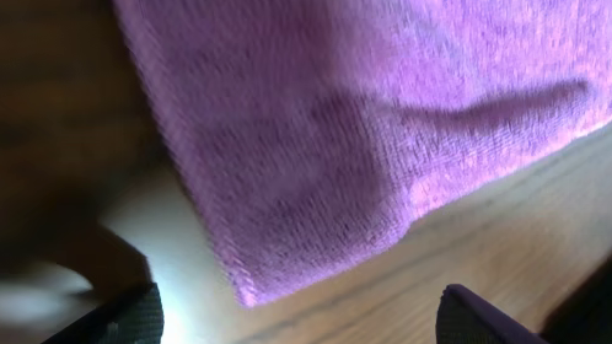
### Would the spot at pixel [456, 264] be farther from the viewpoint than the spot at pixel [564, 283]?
Nope

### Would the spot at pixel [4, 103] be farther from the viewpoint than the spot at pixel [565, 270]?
Nope

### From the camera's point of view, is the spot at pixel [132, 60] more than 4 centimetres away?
Yep

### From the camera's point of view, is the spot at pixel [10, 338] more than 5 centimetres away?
Yep

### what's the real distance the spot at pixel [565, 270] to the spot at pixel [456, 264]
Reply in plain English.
From the spot at pixel [565, 270] to the spot at pixel [456, 264] it is 12.1 centimetres.

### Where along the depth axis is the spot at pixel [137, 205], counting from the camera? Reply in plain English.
The camera sees the spot at pixel [137, 205] at a depth of 8.9 centimetres.

